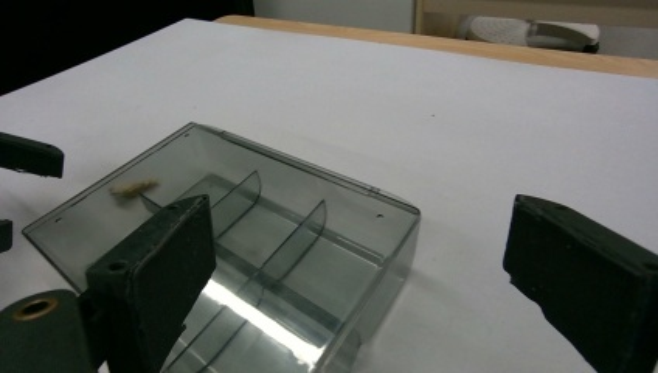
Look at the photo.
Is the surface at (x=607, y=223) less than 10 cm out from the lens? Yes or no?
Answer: no
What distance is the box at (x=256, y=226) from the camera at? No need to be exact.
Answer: I'd estimate 23 cm.
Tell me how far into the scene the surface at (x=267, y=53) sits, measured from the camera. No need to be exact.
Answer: It's roughly 47 cm from the lens.
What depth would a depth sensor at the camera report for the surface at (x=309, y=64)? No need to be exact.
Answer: 42 cm.
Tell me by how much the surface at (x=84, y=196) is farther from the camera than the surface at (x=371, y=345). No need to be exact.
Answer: Roughly 4 cm.
